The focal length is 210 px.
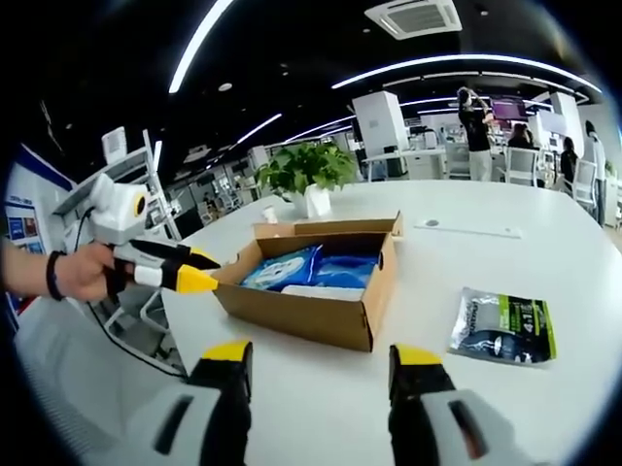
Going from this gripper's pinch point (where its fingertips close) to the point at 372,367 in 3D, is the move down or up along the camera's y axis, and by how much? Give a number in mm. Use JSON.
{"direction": "down", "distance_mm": 80}

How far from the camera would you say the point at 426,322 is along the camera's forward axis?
233mm

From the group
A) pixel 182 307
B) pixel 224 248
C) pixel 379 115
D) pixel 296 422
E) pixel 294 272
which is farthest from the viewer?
pixel 379 115

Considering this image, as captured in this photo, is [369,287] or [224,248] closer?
[369,287]

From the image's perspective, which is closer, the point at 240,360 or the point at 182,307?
the point at 240,360

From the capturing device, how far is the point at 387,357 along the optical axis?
20.9 cm

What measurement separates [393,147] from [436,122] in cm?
207.3

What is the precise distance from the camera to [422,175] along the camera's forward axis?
8.973 ft

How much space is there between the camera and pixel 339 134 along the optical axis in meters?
5.498

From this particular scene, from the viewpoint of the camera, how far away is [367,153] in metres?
5.151

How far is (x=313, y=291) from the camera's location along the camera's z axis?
0.859 feet

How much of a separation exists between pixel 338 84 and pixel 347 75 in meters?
0.324

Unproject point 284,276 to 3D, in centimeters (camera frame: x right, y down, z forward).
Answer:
(-5.9, 4.4, 33.4)

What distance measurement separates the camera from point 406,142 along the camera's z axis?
4778 mm

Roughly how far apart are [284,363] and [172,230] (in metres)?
2.105

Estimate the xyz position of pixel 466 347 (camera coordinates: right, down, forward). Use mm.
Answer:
(171, 113, 173)

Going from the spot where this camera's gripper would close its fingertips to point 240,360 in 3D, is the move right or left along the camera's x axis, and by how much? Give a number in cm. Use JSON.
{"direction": "left", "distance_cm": 5.0}

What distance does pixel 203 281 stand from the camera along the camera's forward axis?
197mm

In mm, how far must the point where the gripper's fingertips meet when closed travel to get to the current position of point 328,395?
119

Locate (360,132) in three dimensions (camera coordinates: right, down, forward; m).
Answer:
(1.170, -3.441, 5.210)

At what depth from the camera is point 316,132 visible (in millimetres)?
5481

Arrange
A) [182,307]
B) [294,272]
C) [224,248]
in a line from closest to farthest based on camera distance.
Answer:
[294,272] → [182,307] → [224,248]

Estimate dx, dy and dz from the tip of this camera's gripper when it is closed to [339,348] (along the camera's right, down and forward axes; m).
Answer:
(0.014, 0.072, 0.115)

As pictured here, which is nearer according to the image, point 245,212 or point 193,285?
point 193,285

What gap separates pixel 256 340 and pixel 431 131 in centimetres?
587.4

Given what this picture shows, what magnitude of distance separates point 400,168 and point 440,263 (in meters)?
4.658

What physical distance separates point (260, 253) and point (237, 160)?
20.989 feet
